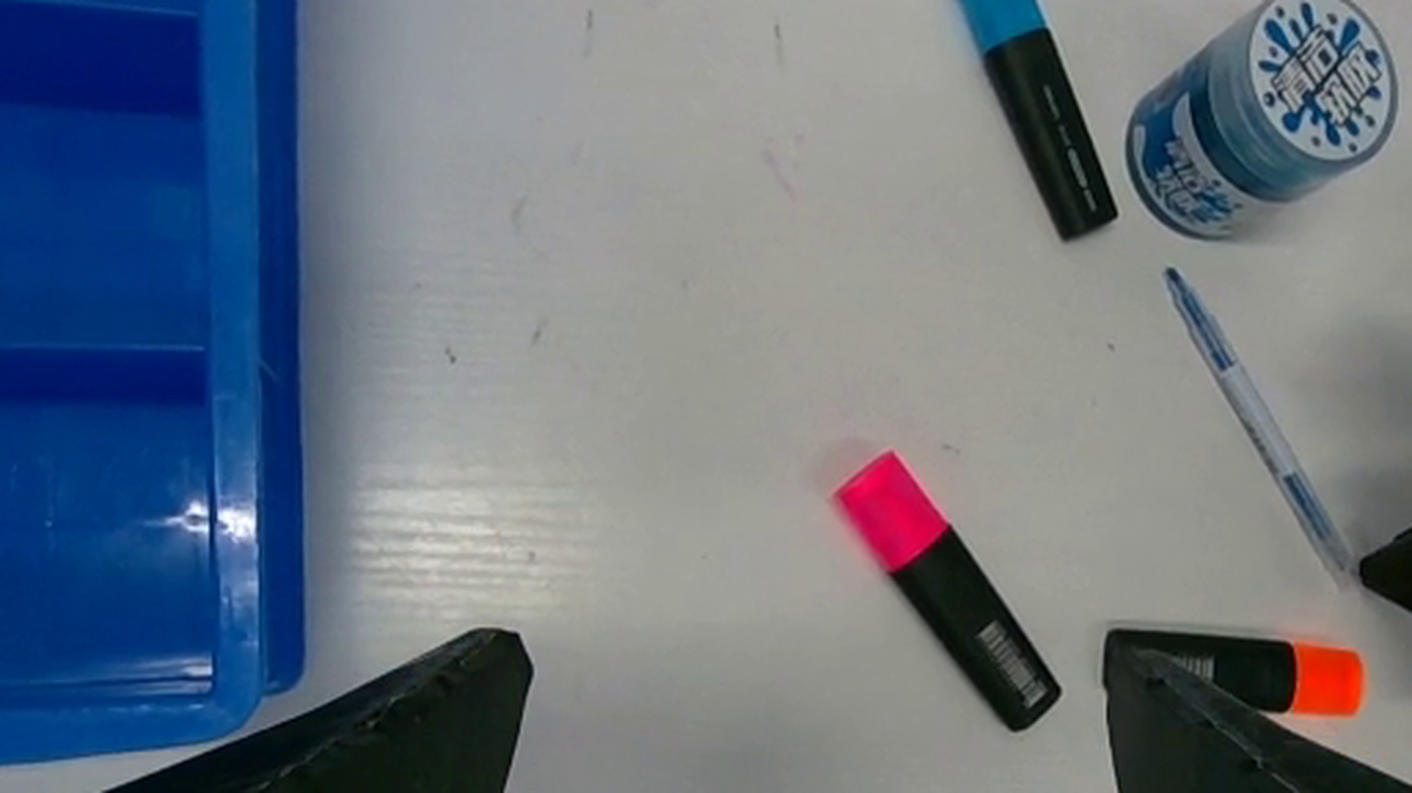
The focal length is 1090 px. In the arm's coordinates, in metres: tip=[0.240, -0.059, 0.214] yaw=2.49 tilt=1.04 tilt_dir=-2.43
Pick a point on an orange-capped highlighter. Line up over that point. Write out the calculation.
Orange-capped highlighter: at (1273, 675)
Where the gripper would land: (625, 670)
Gap right in the image ≈ 0.232 m
Gap up in the image ≈ -0.001 m
Image right, in the arm's axes = (cos(yaw), sin(yaw)) = (cos(2.49), sin(2.49)) = (-0.795, 0.606)
Image up, in the arm's axes = (-sin(yaw), cos(yaw)) = (-0.606, -0.795)
Move = gap right × image right + gap up × image up = 0.232 × (-0.795, 0.606) + (-0.001) × (-0.606, -0.795) = (-0.184, 0.141) m
New position = tip + move = (0.240, -0.059) + (-0.184, 0.141) = (0.056, 0.082) m
Length of the move = √((-0.184)² + 0.141²) = 0.232 m
Lined up already (within 0.02 m)? 0.232 ≥ 0.02, so no
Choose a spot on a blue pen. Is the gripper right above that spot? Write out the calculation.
Blue pen: at (1253, 414)
Where the gripper would land: (625, 670)
Gap right in the image ≈ 0.237 m
Gap up in the image ≈ 0.100 m
Image right, in the arm's axes = (cos(yaw), sin(yaw)) = (cos(2.49), sin(2.49)) = (-0.795, 0.606)
Image up, in the arm's axes = (-sin(yaw), cos(yaw)) = (-0.606, -0.795)
Move = gap right × image right + gap up × image up = 0.237 × (-0.795, 0.606) + 0.100 × (-0.606, -0.795) = (-0.249, 0.064) m
New position = tip + move = (0.240, -0.059) + (-0.249, 0.064) = (-0.009, 0.005) m
Length of the move = √((-0.249)² + 0.064²) = 0.257 m
Lined up (within 0.02 m)? 0.257 ≥ 0.02, so no
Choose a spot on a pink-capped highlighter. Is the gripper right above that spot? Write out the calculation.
Pink-capped highlighter: at (887, 505)
Where the gripper would land: (625, 670)
Gap right in the image ≈ 0.081 m
Gap up in the image ≈ 0.054 m
Image right, in the arm's axes = (cos(yaw), sin(yaw)) = (cos(2.49), sin(2.49)) = (-0.795, 0.606)
Image up, in the arm's axes = (-sin(yaw), cos(yaw)) = (-0.606, -0.795)
Move = gap right × image right + gap up × image up = 0.081 × (-0.795, 0.606) + 0.054 × (-0.606, -0.795) = (-0.097, 0.006) m
New position = tip + move = (0.240, -0.059) + (-0.097, 0.006) = (0.143, -0.053) m
Length of the move = √((-0.097)² + 0.006²) = 0.097 m
Lined up (within 0.02 m)? 0.097 ≥ 0.02, so no
